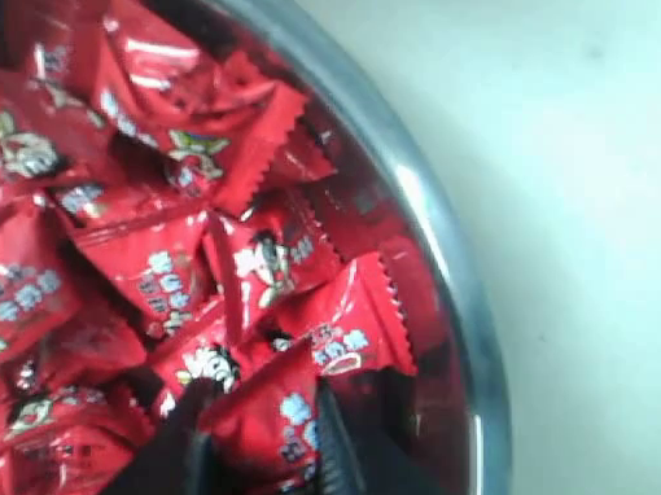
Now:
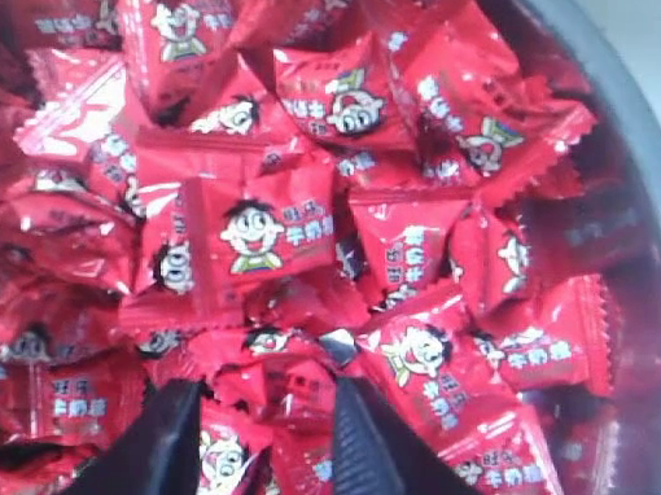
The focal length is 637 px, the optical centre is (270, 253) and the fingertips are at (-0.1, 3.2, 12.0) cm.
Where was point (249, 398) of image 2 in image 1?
[2, 488]
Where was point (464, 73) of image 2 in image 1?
[136, 80]
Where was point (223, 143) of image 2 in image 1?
out of view
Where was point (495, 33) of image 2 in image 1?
[159, 22]
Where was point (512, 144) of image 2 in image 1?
[218, 149]
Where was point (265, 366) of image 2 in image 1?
[14, 450]
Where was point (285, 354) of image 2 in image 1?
[44, 427]
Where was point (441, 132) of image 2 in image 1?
[149, 145]
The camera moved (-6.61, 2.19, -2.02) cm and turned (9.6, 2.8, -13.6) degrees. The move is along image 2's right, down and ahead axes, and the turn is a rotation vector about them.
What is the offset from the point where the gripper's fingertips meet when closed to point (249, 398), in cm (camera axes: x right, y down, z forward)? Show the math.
Match in image 1: (2, 488)
Lens distortion: small
Corrected for the turn = (2, 488) rotated by (-9.6, -2.8, 13.6) degrees = (-123, 542)
Parallax in x = -123 - 249 = -372 px
Pixels from centre = -123 - 270 = -393 px
Depth = (focal length · move right - pixels from centre · move ahead) / parallax = (637 · (-6.61) - (-393) · (-2.02)) / (-372) = (-4210.57 - 793.86) / (-372) = -5004.43 / (-372) = 13.5 cm
Right of the camera = (x - centre x) · depth / focal length = (249 - 270) · 13.5 / 637 = -0.4 cm
Down from the camera = (y - centre y) · depth / focal length = (398 - 253) · 13.5 / 637 = 3.1 cm
Offset = (right, down, depth) - fingertips = (-0.4, 3.1, 13.5) - (-0.1, 3.2, 12.0) = (-0.3, -0.1, 1.5) cm
Between the fingers? maybe
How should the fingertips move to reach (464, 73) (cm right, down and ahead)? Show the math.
Match in image 1: (136, 80)
Lens distortion: small
Corrected for the turn = (136, 80) rotated by (-9.6, -2.8, 13.6) degrees = (140, 159)
Parallax in x = 140 - 464 = -324 px
Pixels from centre = 140 - 270 = -130 px
Depth = (focal length · move right - pixels from centre · move ahead) / parallax = (637 · (-6.61) - (-130) · (-2.02)) / (-324) = (-4210.57 - 262.6) / (-324) = -4473.17 / (-324) = 13.8 cm
Right of the camera = (x - centre x) · depth / focal length = (464 - 270) · 13.8 / 637 = 4.2 cm
Down from the camera = (y - centre y) · depth / focal length = (73 - 253) · 13.8 / 637 = -3.9 cm
Offset = (right, down, depth) - fingertips = (4.2, -3.9, 13.8) - (-0.1, 3.2, 12.0) = (4.3, -7.1, 1.8) cm
Between the fingers? no
